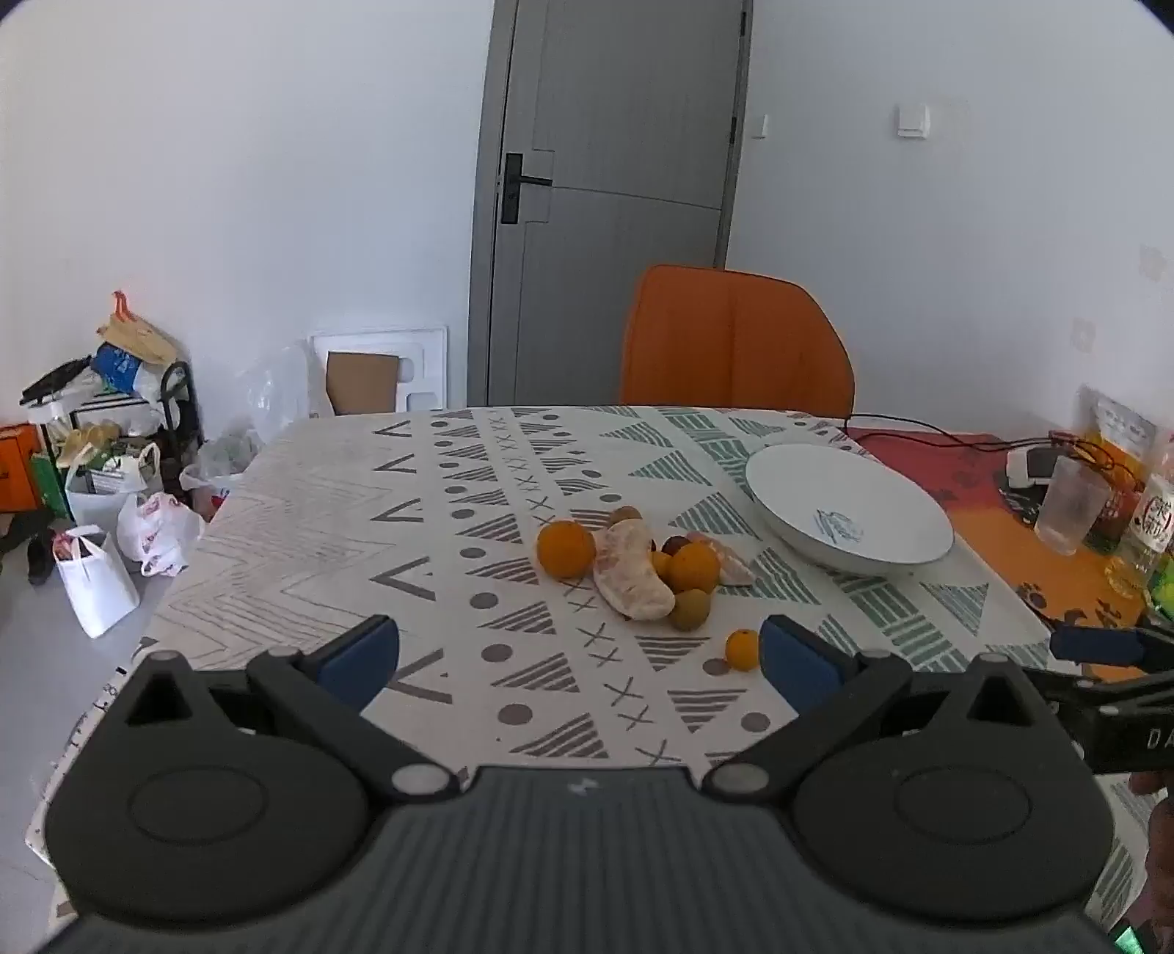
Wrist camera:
Input: Set the gripper width for the orange fruit at pixel (564, 544): how wide is it?
a: 39 mm
b: 22 mm
Output: a
Input: how far the orange fruit at pixel (564, 544) from the plate at pixel (853, 514)
a: 152 mm
b: 297 mm
Output: b
Input: Tell me the distance from the camera to the plate.
a: 136 mm
b: 480 mm
c: 255 mm
Output: b
Input: Guess how far the orange fruit at pixel (564, 544) is from the lens.
a: 181 mm
b: 738 mm
c: 366 mm
d: 90 mm
Output: c
